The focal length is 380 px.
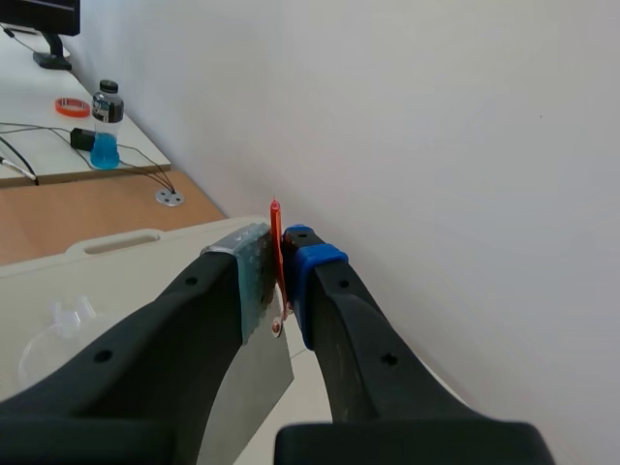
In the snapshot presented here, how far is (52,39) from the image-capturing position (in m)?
1.348

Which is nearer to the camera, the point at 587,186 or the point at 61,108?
the point at 587,186

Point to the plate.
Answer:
(254, 383)

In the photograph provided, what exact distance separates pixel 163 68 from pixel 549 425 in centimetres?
121.8

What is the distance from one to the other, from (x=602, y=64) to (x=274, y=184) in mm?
623

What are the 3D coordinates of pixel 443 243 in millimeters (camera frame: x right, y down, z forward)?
(215, 22, 640)

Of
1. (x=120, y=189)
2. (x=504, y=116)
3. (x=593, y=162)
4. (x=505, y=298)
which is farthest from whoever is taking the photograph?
(x=120, y=189)

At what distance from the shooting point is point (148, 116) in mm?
1193

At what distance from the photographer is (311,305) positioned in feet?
0.340

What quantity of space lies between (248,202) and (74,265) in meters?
0.522

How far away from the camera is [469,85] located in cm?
55.5

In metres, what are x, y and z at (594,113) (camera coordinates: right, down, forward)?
(0.348, -0.146, 0.467)

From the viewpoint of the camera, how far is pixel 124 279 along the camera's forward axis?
0.485 metres

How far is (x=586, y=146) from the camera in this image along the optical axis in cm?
48.0

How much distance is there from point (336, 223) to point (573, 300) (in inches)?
16.79

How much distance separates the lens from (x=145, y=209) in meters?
0.946

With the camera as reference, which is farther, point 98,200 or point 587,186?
point 98,200

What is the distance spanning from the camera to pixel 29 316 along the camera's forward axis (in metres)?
0.404
